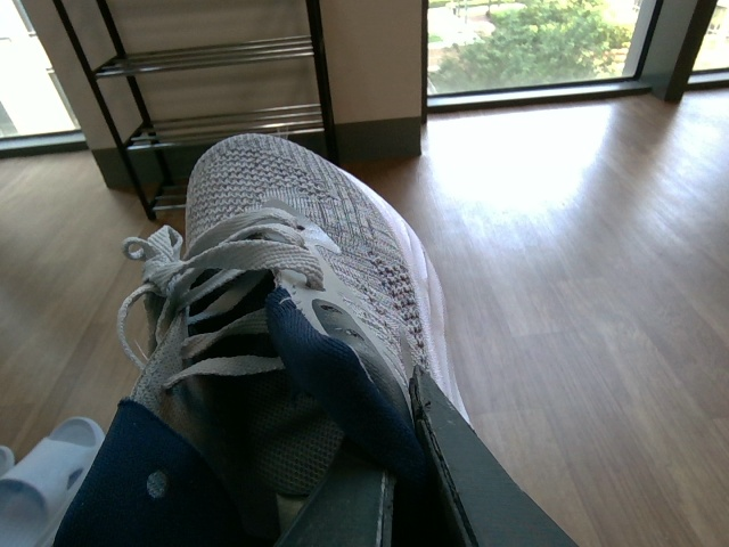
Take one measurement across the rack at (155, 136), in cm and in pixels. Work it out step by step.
True size ≈ 53.4 cm
Edge pixels: (100, 111), (323, 42)
Apparent size = √((323 - 100)² + (111 - 42)²) = 233 px
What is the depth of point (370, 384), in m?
0.08
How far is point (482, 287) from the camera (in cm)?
85.2
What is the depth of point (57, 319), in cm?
87.1
